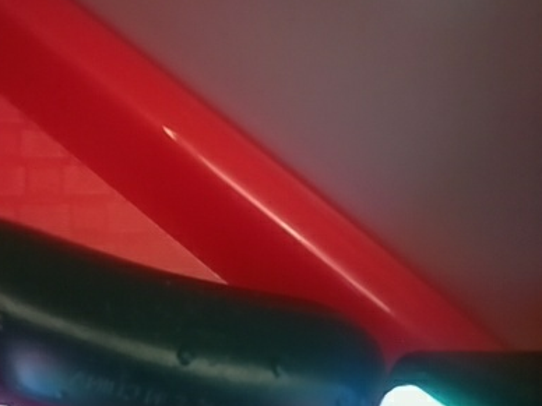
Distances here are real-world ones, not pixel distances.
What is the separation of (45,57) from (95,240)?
36 millimetres

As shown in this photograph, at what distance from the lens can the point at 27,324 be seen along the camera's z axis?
5.7cm

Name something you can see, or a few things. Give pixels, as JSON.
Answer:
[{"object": "plastic pickle", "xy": [134, 328]}]

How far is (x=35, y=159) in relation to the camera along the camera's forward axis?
0.275ft

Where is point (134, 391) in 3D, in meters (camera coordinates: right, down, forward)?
(-0.018, 0.026, 0.060)

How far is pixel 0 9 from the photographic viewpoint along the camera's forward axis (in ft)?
0.261

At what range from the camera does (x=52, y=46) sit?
80 millimetres

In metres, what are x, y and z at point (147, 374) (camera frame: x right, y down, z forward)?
(-0.016, 0.023, 0.060)

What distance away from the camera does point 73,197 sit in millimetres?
84

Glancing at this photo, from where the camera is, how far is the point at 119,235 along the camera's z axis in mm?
85

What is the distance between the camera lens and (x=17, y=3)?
0.080 meters

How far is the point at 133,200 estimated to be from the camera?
8.8 cm
